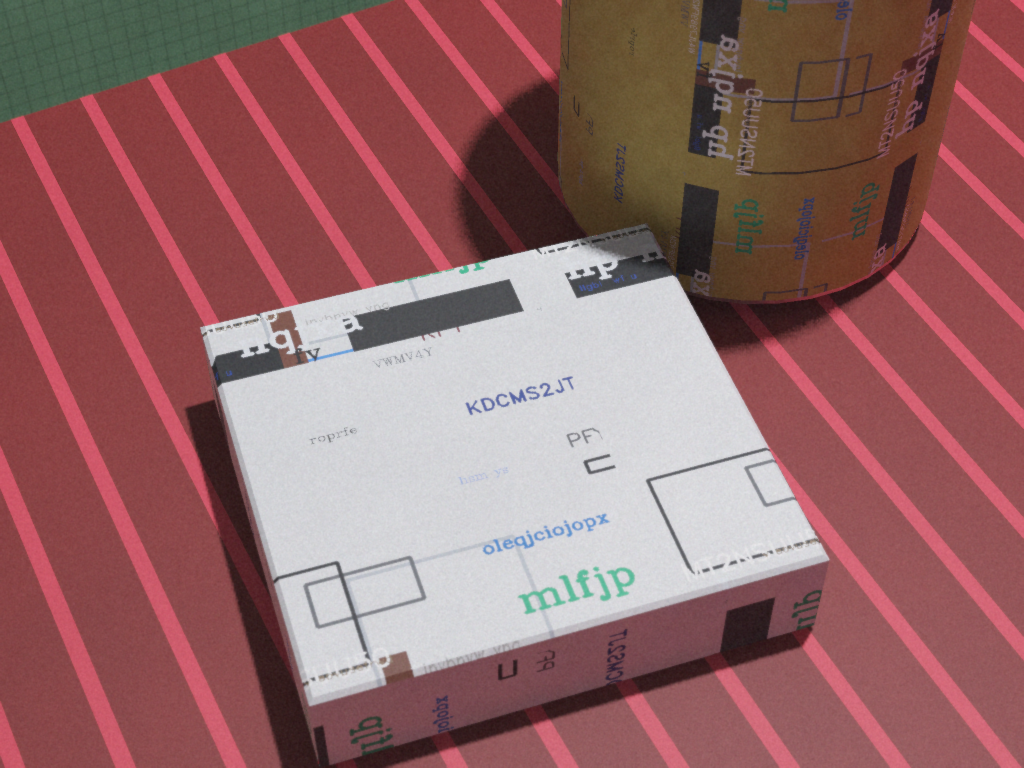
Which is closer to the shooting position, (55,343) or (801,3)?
(801,3)

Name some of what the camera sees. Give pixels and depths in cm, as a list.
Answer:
- box (503, 489): 28.2 cm

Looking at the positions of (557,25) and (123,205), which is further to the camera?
(557,25)

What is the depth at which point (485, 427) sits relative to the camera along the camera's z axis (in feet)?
0.953

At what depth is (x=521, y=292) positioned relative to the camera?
1.019 feet

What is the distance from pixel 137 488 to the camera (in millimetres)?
308

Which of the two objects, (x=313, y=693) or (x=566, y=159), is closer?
(x=313, y=693)

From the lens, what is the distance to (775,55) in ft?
0.940

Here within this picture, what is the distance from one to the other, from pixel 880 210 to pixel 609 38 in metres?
0.061

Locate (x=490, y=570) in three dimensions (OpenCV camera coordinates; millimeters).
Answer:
(-3, 29, 272)

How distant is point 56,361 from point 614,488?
0.112 meters

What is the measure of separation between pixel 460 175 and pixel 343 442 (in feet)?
0.296

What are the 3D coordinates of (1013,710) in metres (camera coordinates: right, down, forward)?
(0.079, 0.052, 0.279)

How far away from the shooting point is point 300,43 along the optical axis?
0.388 m

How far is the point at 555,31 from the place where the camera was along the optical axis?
0.391 m

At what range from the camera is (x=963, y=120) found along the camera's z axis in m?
0.371

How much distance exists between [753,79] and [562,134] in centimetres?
5.8

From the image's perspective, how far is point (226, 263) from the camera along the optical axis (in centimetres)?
34.4
